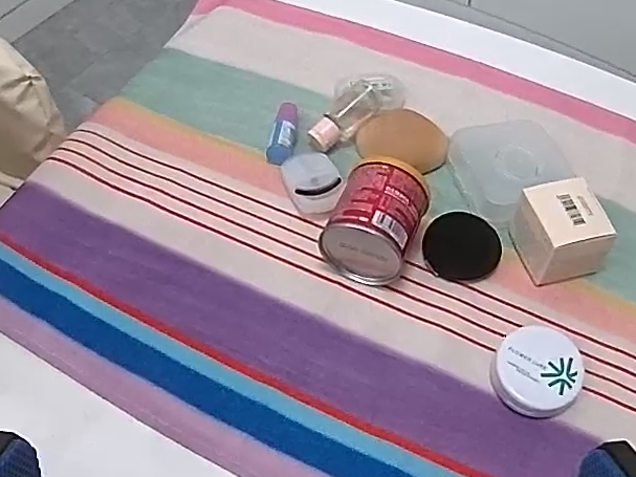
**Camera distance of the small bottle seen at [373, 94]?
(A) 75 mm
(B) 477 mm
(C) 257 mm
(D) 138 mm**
B

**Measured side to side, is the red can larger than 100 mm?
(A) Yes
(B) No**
B

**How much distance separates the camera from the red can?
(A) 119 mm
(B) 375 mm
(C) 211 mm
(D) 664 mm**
B

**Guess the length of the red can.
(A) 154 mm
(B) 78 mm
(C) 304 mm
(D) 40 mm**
B

